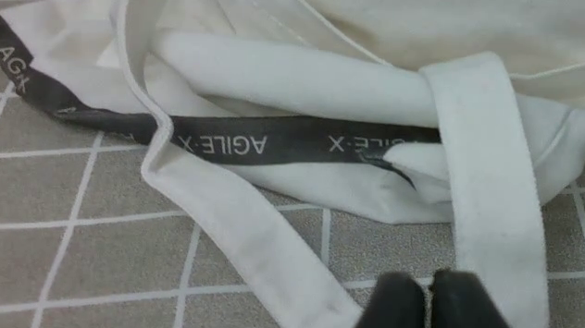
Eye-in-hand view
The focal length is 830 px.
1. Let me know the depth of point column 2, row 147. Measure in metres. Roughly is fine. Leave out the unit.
0.36
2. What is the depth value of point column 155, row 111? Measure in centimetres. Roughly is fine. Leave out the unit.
31
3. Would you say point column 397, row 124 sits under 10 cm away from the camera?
Nope
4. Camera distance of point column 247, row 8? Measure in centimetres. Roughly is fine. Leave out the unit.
32
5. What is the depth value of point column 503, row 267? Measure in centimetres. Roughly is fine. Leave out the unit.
23
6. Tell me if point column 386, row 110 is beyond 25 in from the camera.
Nope
